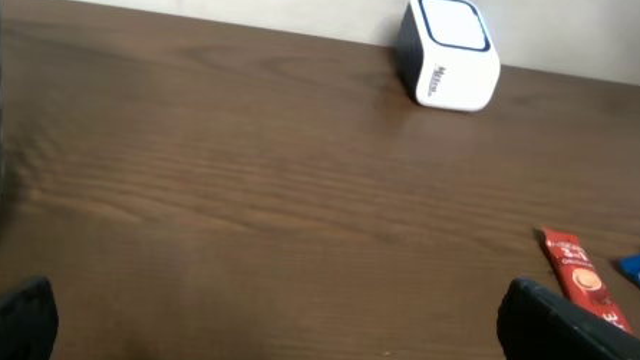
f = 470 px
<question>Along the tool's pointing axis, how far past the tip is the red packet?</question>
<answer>Roughly 17.1 cm</answer>
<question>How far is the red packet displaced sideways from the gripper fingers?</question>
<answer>Right 20.8 cm</answer>
